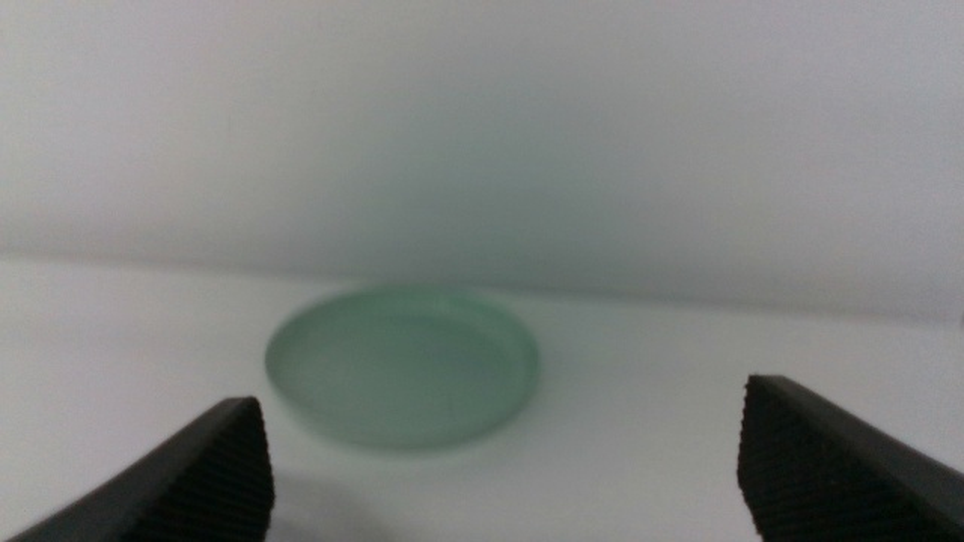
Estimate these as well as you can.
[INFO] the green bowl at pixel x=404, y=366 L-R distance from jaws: 6.1 centimeters to the left.
